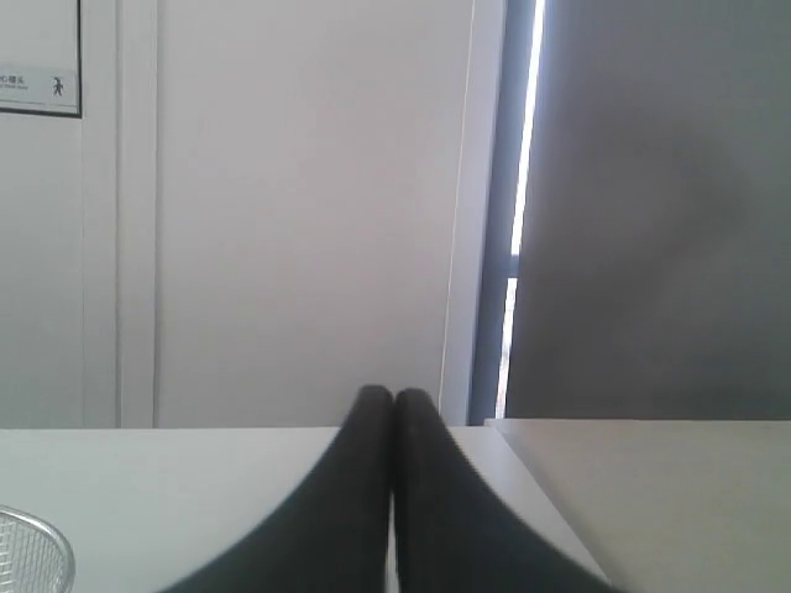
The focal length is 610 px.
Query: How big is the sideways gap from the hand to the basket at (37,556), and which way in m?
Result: 0.24m left
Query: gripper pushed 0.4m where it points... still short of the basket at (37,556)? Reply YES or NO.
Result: NO
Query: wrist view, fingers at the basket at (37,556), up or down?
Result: Down
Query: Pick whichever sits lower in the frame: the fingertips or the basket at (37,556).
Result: The basket at (37,556)
